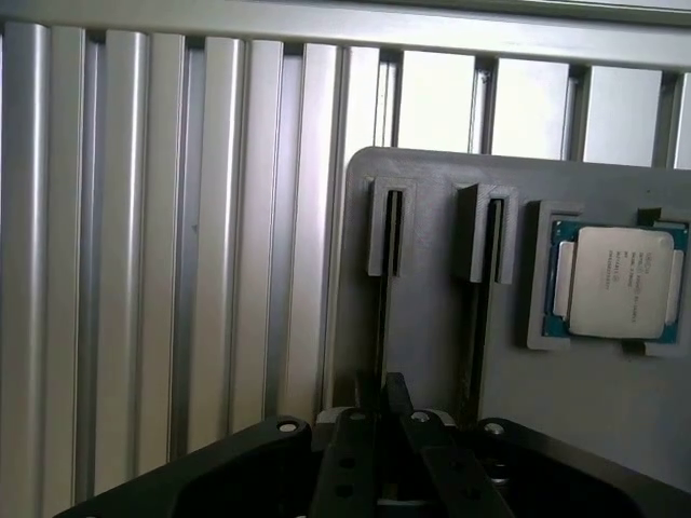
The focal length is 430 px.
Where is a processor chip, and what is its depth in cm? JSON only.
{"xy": [622, 269], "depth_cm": 15.8}
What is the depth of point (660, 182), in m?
0.171
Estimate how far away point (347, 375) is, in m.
0.175
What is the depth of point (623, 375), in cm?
17.4
